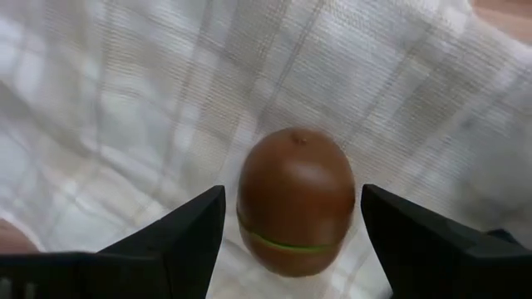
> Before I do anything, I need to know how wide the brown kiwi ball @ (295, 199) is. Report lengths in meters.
approx. 0.046 m
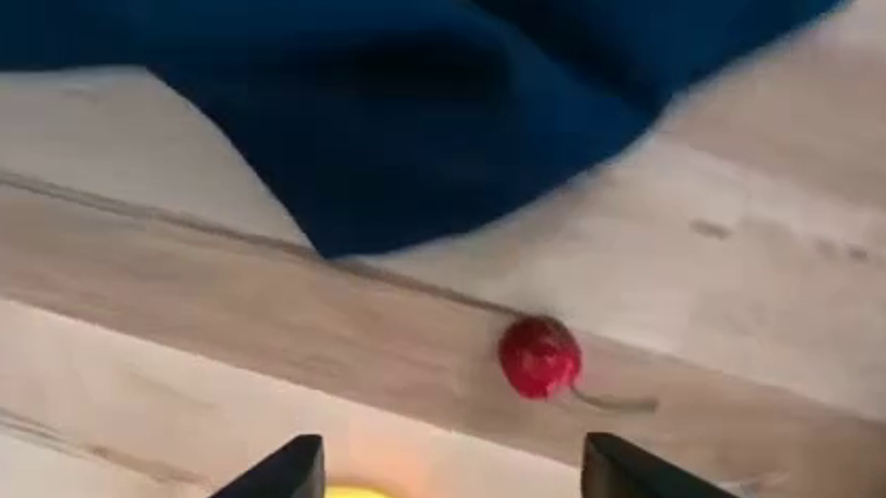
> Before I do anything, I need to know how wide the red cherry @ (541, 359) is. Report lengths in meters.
approx. 0.023 m
